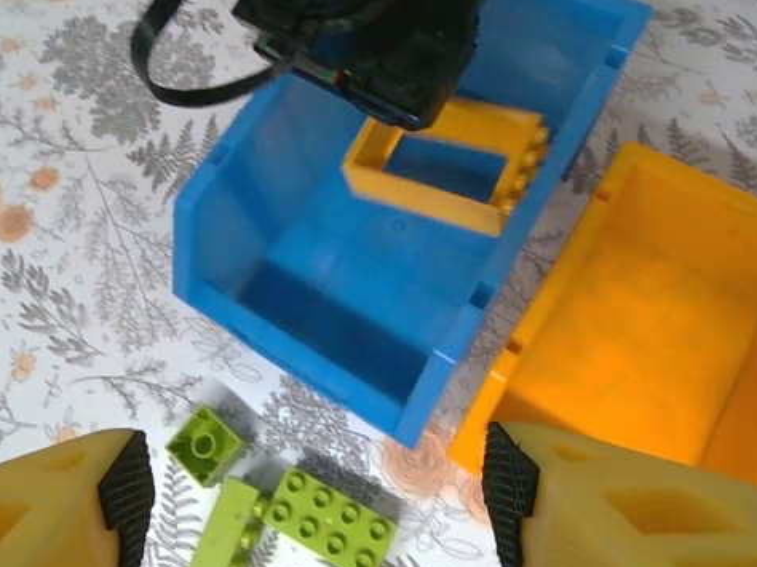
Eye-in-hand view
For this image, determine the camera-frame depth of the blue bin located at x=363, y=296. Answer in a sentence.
The camera is 38.0 centimeters from the blue bin located at x=363, y=296.
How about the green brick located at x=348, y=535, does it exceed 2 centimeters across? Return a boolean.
true
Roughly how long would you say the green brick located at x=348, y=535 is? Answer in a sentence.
It measures roughly 6.2 centimeters.
